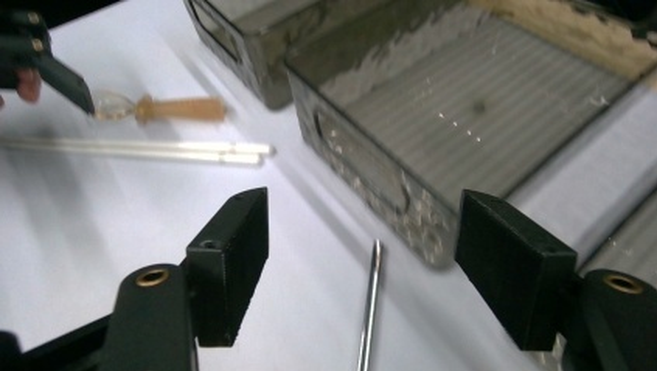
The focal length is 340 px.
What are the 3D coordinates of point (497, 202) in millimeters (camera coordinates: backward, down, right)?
(-89, 5, 45)

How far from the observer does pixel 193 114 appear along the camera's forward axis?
0.289m

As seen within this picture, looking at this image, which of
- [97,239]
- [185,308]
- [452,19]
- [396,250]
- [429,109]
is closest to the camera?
[185,308]

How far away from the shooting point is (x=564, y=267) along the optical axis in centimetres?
6.6

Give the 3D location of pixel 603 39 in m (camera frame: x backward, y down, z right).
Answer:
(-0.285, -0.124, 0.234)

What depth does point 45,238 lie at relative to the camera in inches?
9.72

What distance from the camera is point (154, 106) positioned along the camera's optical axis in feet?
0.968

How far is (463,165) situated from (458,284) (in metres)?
0.087

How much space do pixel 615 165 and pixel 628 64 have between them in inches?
4.17

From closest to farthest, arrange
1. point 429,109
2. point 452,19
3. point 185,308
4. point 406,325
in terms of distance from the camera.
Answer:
point 185,308, point 406,325, point 429,109, point 452,19

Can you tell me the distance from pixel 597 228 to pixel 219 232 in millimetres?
241

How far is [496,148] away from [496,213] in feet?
0.623

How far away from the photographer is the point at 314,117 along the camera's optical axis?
221 millimetres

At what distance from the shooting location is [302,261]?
0.219 m

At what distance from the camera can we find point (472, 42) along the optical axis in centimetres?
31.9

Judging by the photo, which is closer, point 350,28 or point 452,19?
point 350,28

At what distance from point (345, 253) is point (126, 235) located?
0.520ft

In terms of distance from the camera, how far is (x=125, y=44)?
36.7 centimetres

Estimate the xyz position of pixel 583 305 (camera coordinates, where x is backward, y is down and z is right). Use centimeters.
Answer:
(-6.1, 2.2, 4.6)

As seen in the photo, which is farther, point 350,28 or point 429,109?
point 429,109

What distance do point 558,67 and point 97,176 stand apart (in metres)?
0.401

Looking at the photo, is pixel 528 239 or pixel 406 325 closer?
pixel 528 239

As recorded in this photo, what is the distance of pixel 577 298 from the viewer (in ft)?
0.210
